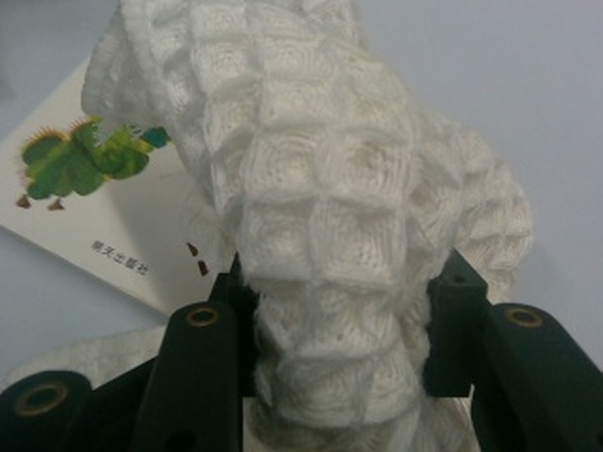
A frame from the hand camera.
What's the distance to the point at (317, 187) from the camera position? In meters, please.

The camera is 0.066 m from the point at (317, 187).

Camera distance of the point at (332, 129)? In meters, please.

I'd say 0.069 m.

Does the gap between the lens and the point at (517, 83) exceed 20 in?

No

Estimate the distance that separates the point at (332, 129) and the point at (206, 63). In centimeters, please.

Straight line: 2.6 cm.

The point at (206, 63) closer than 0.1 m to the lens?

Yes

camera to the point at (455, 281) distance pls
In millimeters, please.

76 mm.

